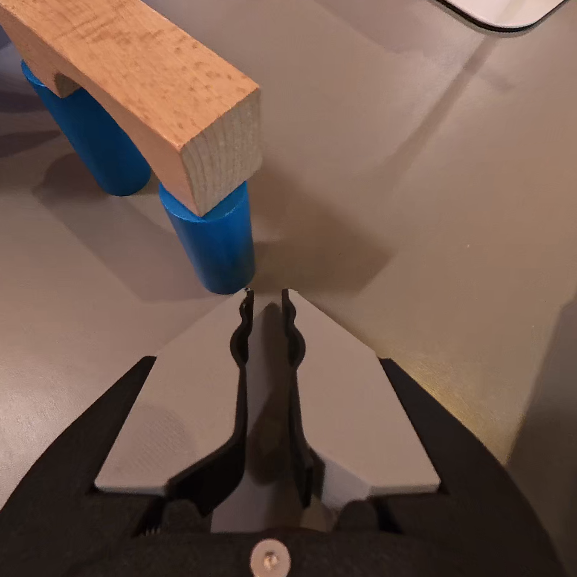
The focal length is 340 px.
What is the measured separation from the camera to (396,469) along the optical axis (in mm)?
65

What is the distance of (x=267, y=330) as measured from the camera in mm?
161

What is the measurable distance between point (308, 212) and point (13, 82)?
199 millimetres

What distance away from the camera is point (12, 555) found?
0.153 ft

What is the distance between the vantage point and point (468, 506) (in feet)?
0.19

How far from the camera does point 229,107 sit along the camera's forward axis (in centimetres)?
9.1

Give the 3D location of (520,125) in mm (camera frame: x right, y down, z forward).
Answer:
(135, -94, 223)

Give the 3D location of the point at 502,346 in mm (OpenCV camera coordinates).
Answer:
(99, 28, 165)

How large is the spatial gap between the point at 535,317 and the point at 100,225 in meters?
0.22

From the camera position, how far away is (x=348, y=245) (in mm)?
183

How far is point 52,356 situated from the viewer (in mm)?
149

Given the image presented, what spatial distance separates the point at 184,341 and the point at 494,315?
0.488 feet

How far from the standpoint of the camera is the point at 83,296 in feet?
0.53

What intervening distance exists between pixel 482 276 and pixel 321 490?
0.494ft

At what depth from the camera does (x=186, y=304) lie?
0.537ft

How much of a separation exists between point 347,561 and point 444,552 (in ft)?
0.05

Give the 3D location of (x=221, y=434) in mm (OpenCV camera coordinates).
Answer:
(-15, 31, 69)
